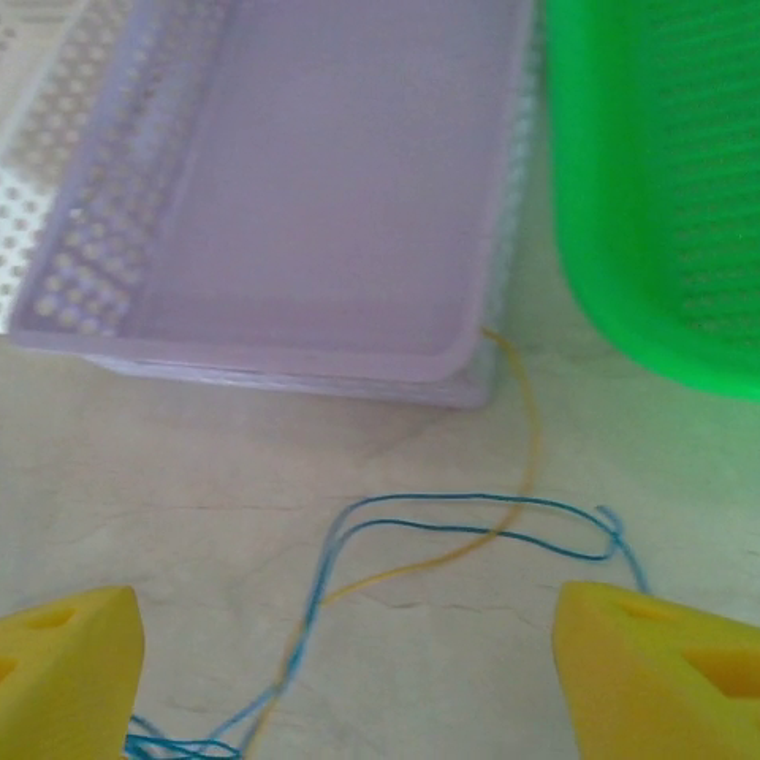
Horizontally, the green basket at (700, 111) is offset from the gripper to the right.
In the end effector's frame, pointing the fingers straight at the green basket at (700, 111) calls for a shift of 17.6cm right and 5.8cm up.
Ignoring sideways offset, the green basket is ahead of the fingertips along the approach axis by 26.3cm.
